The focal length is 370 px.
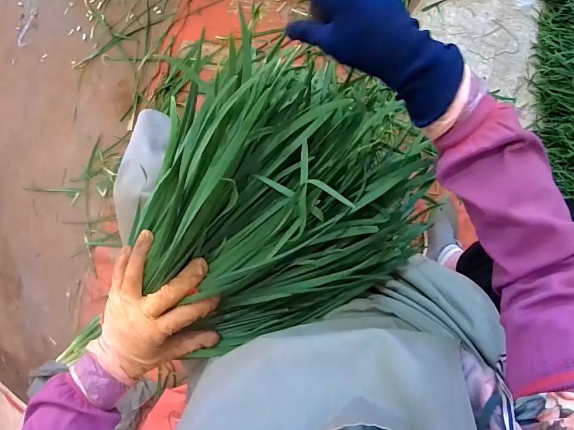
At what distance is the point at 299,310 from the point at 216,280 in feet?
0.33

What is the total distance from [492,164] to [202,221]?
23.7 centimetres

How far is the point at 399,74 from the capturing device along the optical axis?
234 millimetres

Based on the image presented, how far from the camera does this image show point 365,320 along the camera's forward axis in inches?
13.88

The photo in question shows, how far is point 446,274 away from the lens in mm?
439

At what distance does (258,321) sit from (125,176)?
0.734ft

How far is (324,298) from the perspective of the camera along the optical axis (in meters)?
0.38

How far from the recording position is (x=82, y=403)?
0.928 feet

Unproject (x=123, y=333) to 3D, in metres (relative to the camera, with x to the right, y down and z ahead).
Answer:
(-0.156, 0.117, 0.315)

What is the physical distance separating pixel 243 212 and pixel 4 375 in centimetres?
140.6

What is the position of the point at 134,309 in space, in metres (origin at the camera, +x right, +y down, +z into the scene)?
(-0.142, 0.090, 0.314)

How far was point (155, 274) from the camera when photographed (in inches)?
12.84

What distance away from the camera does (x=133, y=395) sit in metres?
0.88

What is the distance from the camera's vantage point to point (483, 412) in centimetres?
19.6

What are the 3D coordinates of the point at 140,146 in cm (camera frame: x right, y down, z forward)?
(-18.0, -8.6, 42.0)

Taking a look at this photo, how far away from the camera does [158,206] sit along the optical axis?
1.130ft
